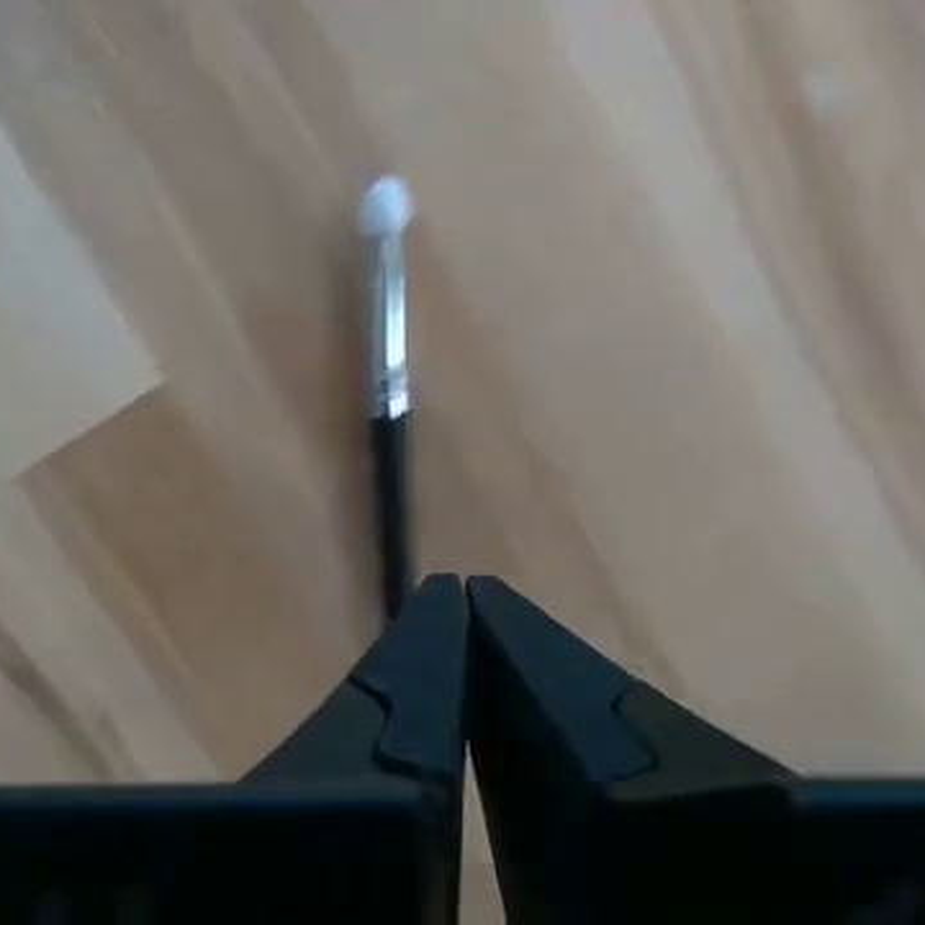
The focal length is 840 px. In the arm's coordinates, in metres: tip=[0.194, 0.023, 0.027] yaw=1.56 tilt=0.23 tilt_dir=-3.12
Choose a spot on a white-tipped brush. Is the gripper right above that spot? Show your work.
White-tipped brush: at (386, 335)
Where the gripper would land: (456, 538)
Gap right in the image ≈ -0.012 m
Gap up in the image ≈ 0.036 m
Image right, in the arm's axes = (cos(yaw), sin(yaw)) = (cos(1.56), sin(1.56)) = (0.011, 1.000)
Image up, in the arm's axes = (-sin(yaw), cos(yaw)) = (-1.000, 0.011)
Move = gap right × image right + gap up × image up = -0.012 × (0.011, 1.000) + 0.036 × (-1.000, 0.011) = (-0.036, -0.012) m
New position = tip + move = (0.194, 0.023) + (-0.036, -0.012) = (0.158, 0.011) m
Length of the move = √((-0.036)² + (-0.012)²) = 0.038 m
Lined up (within 0.02 m)? 0.038 ≥ 0.02, so no
